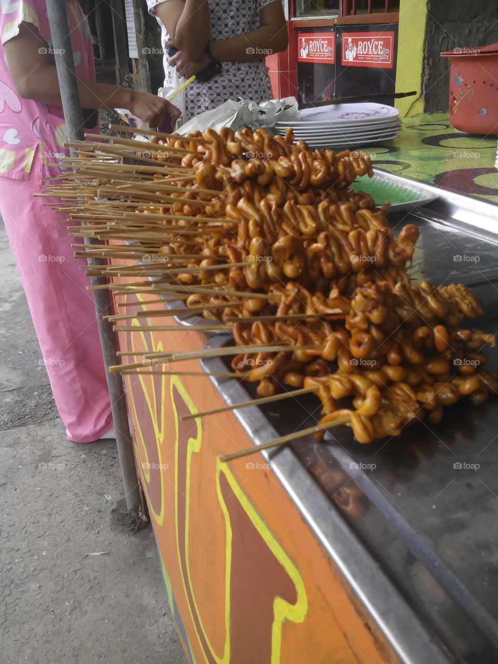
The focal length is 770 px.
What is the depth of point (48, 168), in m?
1.403
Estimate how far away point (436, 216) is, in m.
1.128
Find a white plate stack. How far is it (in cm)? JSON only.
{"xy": [344, 125], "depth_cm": 133.4}
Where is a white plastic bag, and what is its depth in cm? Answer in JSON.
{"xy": [244, 115], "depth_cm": 134.8}
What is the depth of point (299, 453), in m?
0.730
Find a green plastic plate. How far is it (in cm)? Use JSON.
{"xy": [392, 192], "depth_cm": 115.9}
